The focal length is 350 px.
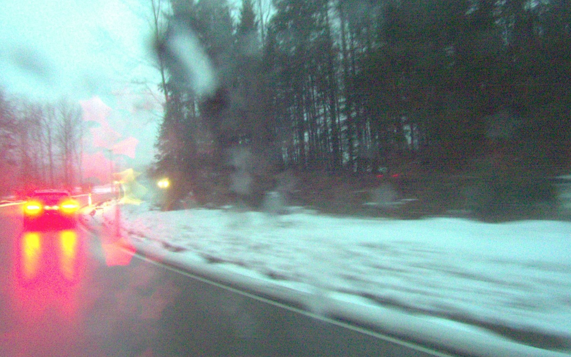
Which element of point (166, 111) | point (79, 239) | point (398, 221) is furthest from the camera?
point (166, 111)

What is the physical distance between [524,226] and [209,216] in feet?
29.2

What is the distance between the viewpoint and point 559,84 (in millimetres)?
15448

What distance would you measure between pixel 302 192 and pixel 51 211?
9.84 meters

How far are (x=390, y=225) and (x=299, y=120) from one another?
26.8m

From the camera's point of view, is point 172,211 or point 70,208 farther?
point 172,211

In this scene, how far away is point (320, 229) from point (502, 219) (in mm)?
3290

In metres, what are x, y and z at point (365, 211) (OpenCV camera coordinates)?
(1.99, 0.80, 9.02)

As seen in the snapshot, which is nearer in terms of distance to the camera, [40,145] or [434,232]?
[434,232]

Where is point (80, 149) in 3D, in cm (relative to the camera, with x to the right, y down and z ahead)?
(-3190, -442, 5321)

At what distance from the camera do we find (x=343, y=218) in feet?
29.1

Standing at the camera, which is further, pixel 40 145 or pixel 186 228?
pixel 40 145

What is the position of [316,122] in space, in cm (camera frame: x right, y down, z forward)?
(268, -483, 3169)

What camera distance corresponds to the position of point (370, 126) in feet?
75.7

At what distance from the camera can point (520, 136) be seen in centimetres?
1120

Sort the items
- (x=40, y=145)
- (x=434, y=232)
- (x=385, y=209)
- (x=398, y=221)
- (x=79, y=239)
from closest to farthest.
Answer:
1. (x=434, y=232)
2. (x=398, y=221)
3. (x=385, y=209)
4. (x=79, y=239)
5. (x=40, y=145)

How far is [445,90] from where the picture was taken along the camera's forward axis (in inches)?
475

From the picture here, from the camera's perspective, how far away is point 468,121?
1166 centimetres

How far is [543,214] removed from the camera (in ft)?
22.0

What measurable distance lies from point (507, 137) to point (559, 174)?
2290 millimetres

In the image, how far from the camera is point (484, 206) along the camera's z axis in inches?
292

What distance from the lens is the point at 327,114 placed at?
1475 inches

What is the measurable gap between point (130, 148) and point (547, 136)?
16.5m
